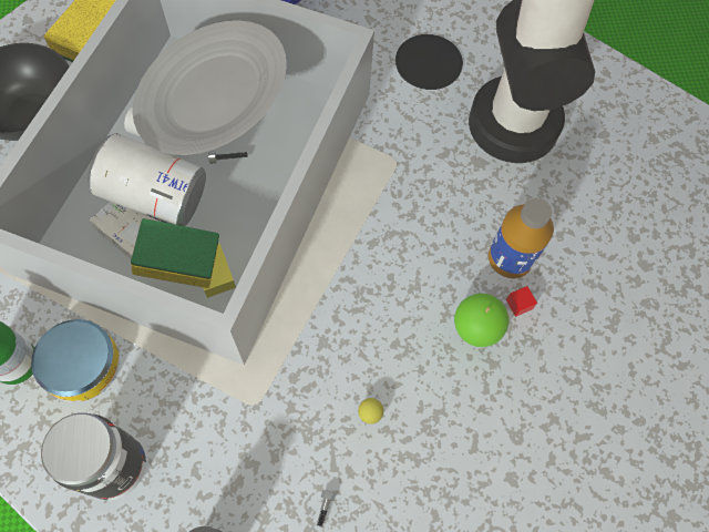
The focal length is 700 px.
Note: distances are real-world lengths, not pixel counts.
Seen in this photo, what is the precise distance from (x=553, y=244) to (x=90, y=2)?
68.8 centimetres

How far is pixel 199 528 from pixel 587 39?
80.8cm

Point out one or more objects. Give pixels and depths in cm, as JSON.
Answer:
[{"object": "can", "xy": [75, 360], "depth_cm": 73.7}, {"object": "bottle", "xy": [522, 238], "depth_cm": 74.9}, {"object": "bowl", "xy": [26, 84], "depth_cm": 91.1}, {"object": "bolt", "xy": [325, 505], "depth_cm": 71.0}]

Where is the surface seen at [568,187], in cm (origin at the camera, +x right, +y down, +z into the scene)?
(27.2, -9.9, 88.3)

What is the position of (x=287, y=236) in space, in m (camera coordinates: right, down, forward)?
(-0.073, -0.032, 0.759)

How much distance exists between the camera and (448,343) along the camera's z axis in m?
0.795

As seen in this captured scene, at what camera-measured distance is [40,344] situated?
2.437ft

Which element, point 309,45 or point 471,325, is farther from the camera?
point 309,45

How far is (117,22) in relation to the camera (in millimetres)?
822

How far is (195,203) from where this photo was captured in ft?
2.627

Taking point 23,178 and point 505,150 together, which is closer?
point 23,178

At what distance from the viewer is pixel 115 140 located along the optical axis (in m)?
0.758

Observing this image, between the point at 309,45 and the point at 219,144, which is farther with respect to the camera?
the point at 309,45

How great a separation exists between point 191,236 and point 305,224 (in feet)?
0.447

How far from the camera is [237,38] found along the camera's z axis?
826 millimetres

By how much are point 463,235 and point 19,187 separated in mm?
507

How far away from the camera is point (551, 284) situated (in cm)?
82.8

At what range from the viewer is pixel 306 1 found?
39.12 inches
